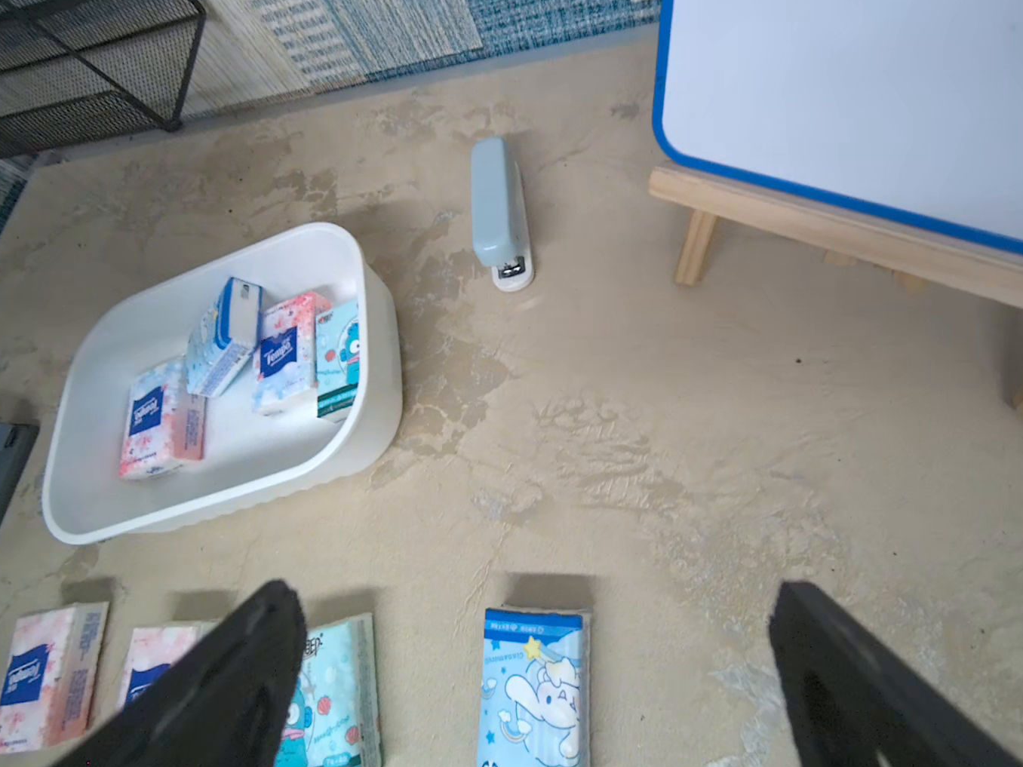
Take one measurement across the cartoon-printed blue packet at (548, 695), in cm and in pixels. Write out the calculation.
Actual size ≈ 5.2 cm
Edges: (481, 695), (587, 695)
Size in pixels = 587 - 481 = 106 px
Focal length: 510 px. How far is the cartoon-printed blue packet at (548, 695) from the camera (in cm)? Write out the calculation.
Depth = focal length · actual size / size in pixels = 510 · 5.2 / 106 = 25.0 cm
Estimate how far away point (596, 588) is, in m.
0.281
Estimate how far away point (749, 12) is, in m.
0.208
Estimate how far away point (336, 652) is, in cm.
28.1
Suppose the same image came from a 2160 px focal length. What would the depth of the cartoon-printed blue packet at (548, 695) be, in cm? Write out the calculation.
Depth = focal length · actual size / size in pixels = 2160 · 5.2 / 106 = 106.0 cm
